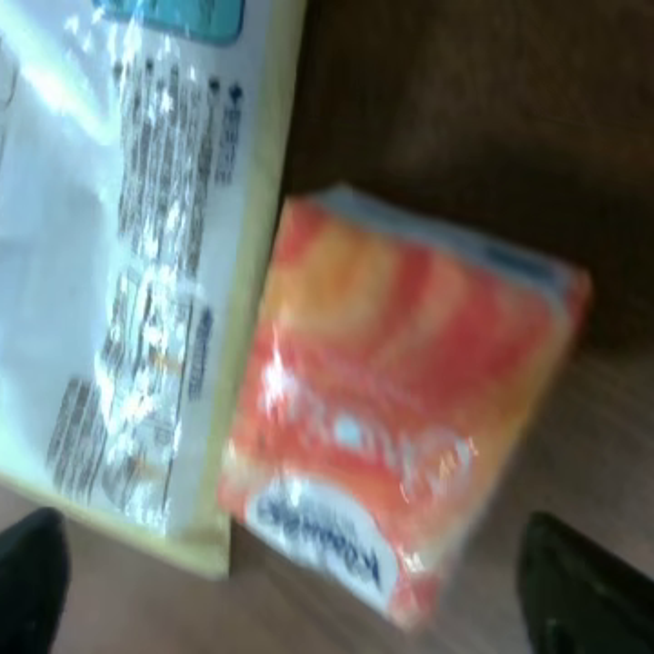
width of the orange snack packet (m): 0.05
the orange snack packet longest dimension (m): 0.07
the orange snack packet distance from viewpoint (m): 0.10
